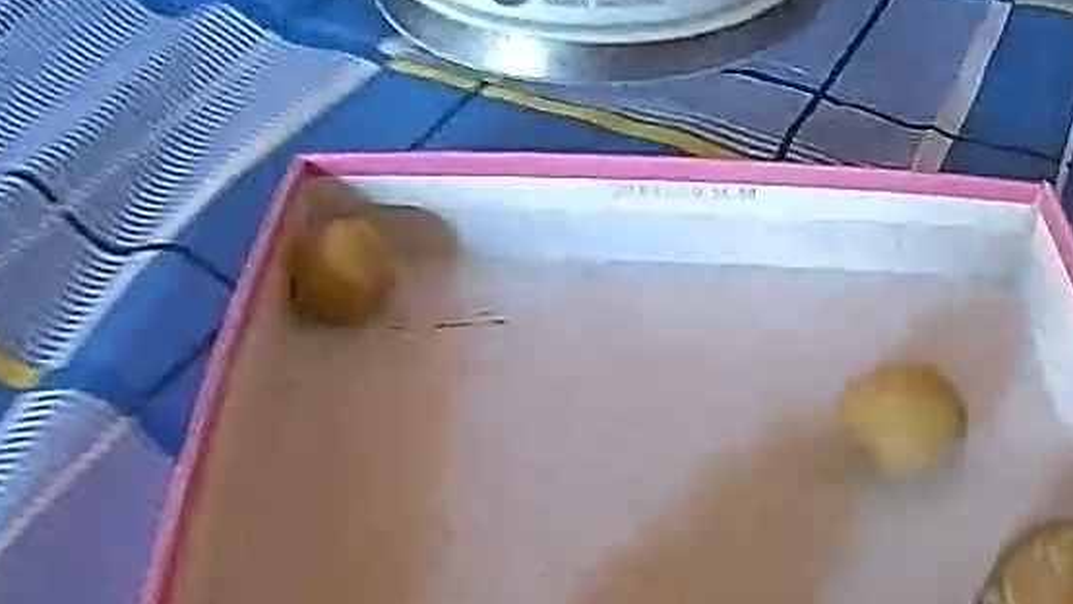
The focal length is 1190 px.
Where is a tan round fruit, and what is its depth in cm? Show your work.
Position in the image: (899, 417)
Endpoints: (833, 421), (967, 421)
Apparent size = 967 - 833 = 134 px
True size ≈ 3.0 cm
Depth = focal length · true size / apparent size = 1190 · 3.0 / 134 = 26.6 cm
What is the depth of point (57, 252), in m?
0.289
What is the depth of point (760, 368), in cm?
27.8
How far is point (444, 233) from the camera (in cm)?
29.5
